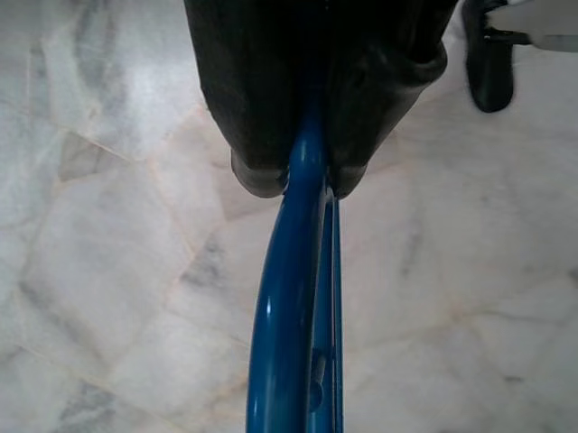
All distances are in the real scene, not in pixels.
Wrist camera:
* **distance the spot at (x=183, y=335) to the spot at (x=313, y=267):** 692mm.
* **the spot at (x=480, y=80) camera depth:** 568mm.
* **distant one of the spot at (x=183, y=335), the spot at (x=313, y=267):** The spot at (x=183, y=335).
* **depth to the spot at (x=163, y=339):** 696mm.
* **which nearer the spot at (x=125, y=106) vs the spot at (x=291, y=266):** The spot at (x=291, y=266).
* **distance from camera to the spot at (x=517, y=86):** 578mm.
